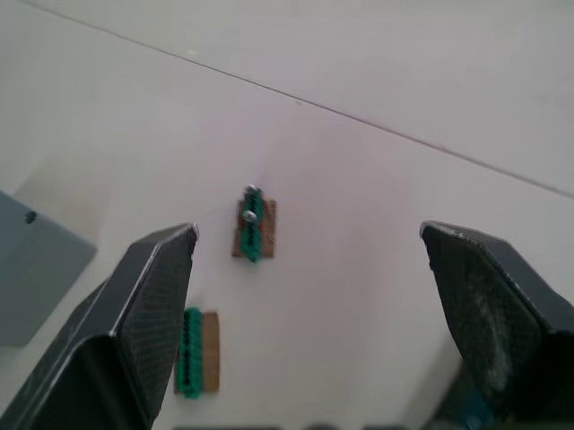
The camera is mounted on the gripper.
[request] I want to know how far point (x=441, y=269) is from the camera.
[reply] Maybe 8.9 centimetres.
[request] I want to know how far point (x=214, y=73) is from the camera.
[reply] Maybe 29.2 centimetres.
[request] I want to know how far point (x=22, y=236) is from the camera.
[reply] Maybe 16.8 centimetres.
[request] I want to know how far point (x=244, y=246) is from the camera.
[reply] Maybe 20.3 centimetres.
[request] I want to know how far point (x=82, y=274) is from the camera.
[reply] Maybe 21.8 centimetres.
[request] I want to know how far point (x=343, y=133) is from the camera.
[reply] Maybe 24.7 centimetres.
